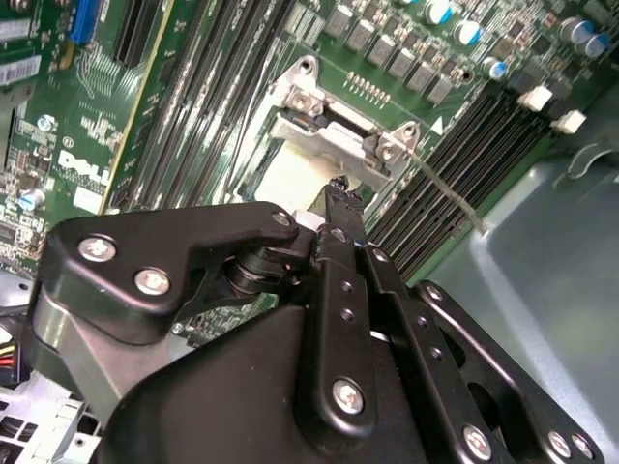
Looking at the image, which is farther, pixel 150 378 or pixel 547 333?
pixel 547 333

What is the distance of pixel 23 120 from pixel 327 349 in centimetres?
18.8

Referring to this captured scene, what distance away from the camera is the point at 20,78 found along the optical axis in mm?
132

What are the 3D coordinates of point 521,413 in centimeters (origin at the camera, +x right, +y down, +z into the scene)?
(5.0, 4.3, 8.8)

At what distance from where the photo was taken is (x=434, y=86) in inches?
6.35

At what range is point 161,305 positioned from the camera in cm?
6.6

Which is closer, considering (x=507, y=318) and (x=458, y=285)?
(x=507, y=318)

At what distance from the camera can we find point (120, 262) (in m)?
0.069

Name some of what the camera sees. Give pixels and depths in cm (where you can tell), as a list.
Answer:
- thin wire locking lever [447, 193]
- cover [323, 121]: 17.5 cm

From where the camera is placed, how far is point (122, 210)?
7.51 inches

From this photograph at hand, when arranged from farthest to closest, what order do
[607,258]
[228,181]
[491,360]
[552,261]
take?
[228,181] → [552,261] → [607,258] → [491,360]

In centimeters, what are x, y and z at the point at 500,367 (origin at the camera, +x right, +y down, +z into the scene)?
(5.0, 3.6, 9.9)

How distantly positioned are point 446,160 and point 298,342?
13.7 centimetres

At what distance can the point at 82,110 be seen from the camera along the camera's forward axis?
0.574 ft

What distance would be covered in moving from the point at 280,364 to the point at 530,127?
16.2cm

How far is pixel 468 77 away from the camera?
0.165 m

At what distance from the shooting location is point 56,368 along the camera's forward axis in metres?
0.075
